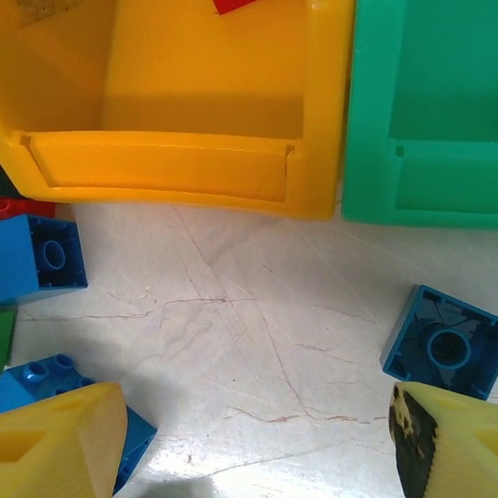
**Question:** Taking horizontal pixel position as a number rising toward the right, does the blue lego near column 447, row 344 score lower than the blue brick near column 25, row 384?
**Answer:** No.

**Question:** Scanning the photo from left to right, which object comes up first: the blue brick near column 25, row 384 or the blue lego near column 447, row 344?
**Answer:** The blue brick.

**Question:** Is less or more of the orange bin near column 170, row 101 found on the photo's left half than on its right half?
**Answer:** More.

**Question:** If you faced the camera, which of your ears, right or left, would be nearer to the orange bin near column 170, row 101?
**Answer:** Right.

